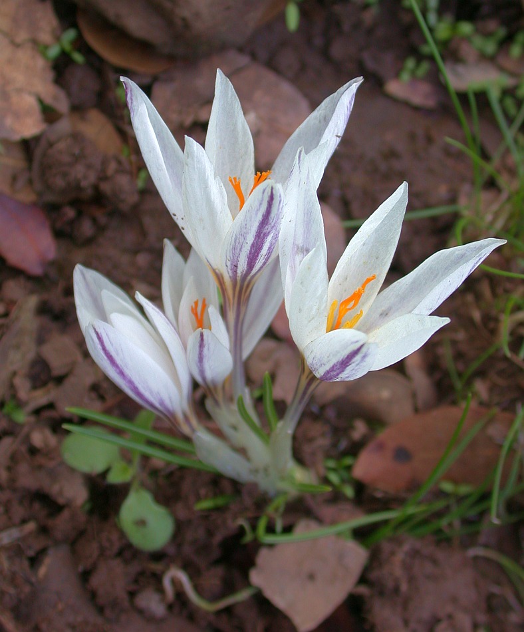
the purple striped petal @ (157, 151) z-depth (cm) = 16.9
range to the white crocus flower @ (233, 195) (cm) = 18.1
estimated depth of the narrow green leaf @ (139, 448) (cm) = 19.7
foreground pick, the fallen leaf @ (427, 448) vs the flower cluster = flower cluster
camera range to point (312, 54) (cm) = 28.4
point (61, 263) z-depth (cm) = 24.1
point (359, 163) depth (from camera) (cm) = 27.8
